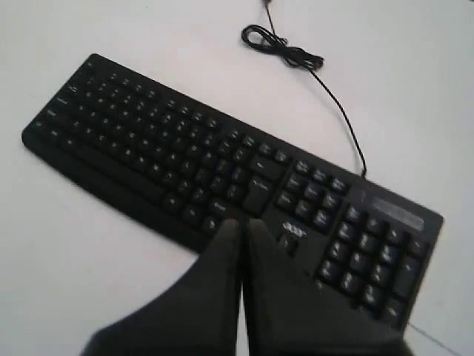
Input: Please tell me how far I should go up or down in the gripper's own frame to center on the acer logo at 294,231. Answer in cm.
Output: down 10.6
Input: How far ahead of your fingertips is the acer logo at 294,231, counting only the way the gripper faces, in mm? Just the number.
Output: 198
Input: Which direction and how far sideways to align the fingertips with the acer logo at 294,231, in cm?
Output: right 5.5
